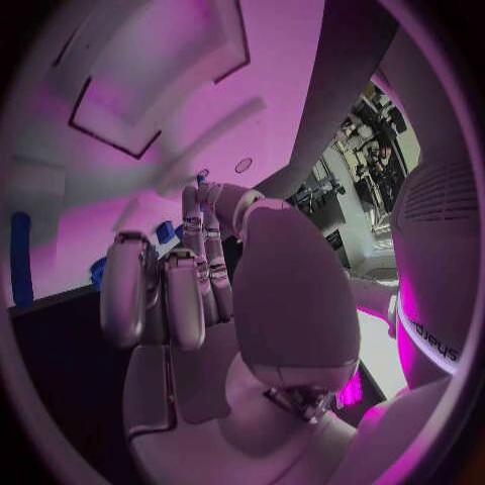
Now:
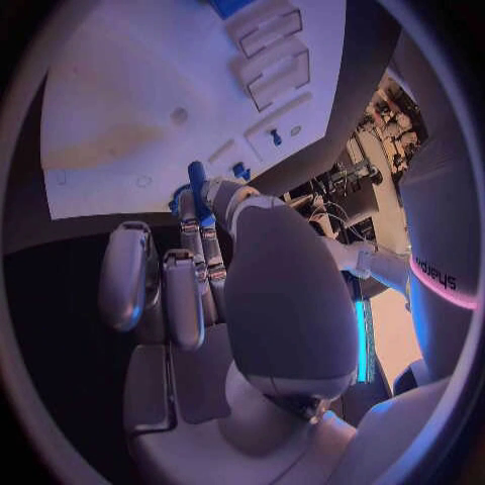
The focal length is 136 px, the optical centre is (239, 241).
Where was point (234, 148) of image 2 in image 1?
[147, 209]
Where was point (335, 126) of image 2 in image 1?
[304, 150]
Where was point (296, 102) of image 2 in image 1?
[238, 118]
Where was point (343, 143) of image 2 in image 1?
[310, 166]
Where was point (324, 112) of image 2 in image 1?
[290, 132]
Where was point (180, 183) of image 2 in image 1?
[92, 260]
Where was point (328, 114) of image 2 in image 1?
[296, 135]
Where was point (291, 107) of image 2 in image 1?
[229, 129]
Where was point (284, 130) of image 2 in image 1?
[225, 168]
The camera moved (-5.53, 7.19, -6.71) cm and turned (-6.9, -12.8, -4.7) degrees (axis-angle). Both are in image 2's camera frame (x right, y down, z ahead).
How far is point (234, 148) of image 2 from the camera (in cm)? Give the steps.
In image 1: (147, 209)
Lens distortion: too large to triangulate
Estimated depth ≈ 19.8 cm
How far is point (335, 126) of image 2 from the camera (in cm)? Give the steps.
In image 1: (304, 150)
Lens distortion: too large to triangulate
Estimated depth ≈ 22.7 cm
